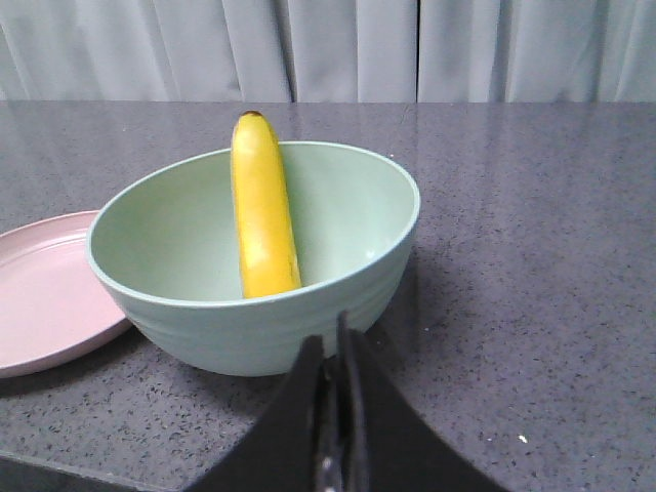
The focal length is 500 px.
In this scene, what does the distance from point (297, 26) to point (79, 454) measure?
25.01 inches

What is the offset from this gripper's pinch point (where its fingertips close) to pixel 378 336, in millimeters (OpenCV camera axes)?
(33, 37, 223)

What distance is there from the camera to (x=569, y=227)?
0.436m

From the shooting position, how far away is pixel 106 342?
0.337m

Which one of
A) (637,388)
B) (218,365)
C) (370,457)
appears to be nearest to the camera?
(370,457)

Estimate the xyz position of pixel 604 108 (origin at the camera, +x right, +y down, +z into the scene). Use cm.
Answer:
(36.8, -16.6, 67.2)

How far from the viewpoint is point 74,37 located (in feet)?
2.788

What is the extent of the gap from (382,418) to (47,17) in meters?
0.974

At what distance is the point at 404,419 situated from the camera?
0.255 feet

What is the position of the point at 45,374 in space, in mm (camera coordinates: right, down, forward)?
(-184, 92, 335)

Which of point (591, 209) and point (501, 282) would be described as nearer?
point (501, 282)

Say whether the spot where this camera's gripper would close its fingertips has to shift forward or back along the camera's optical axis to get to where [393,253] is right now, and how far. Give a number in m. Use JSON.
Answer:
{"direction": "forward", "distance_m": 0.133}

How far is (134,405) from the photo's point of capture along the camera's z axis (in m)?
0.306

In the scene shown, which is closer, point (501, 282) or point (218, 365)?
point (218, 365)

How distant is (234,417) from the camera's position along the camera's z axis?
0.293m

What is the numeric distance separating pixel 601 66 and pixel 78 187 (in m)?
0.676

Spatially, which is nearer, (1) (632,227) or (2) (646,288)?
(2) (646,288)

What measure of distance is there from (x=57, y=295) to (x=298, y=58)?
1.681 ft

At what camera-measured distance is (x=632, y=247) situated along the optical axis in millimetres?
403

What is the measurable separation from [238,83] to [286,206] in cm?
52.5

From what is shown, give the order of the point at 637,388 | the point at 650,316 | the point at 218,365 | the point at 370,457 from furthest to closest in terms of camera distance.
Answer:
the point at 650,316, the point at 637,388, the point at 218,365, the point at 370,457

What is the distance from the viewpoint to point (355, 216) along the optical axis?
0.379m

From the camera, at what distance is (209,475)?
65 millimetres

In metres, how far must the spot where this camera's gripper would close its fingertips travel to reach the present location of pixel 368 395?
0.032

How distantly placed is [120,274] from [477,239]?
0.929 feet

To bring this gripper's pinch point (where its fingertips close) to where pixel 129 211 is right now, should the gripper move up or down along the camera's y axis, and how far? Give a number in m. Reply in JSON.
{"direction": "up", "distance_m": 0.047}

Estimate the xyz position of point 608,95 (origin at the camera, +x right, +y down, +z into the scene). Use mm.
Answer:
(383, -187, 689)
